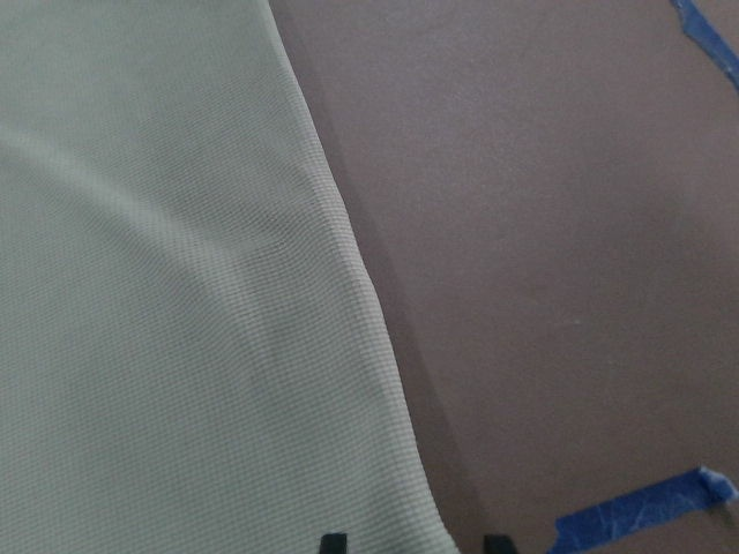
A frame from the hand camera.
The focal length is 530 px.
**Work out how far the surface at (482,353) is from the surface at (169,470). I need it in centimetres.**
11.4

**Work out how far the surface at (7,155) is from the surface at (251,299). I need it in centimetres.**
15.8

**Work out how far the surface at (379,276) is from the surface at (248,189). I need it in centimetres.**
6.8

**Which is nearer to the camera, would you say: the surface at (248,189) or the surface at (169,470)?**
surface at (169,470)

